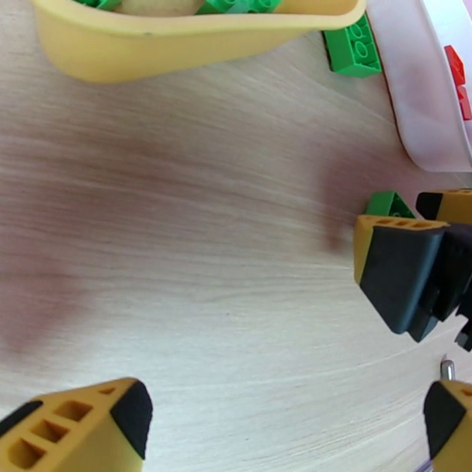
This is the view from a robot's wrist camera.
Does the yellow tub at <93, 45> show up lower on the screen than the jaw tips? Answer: No.
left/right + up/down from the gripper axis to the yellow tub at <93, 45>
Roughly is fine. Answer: The in-plane displacement from the gripper axis to the yellow tub at <93, 45> amounts to 6 centimeters to the left and 11 centimeters up.
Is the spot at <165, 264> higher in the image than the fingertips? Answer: Yes.
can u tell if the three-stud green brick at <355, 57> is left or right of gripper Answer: Right, no doubt.
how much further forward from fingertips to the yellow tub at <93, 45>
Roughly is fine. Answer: That'd be 4 centimeters.
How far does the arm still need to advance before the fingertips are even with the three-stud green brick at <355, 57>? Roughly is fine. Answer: 17 centimeters or so.
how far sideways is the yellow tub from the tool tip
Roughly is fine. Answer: Approximately 6 centimeters to the left.
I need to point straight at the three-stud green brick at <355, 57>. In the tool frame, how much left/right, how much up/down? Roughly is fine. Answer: Shift 5 centimeters to the right and 11 centimeters up.
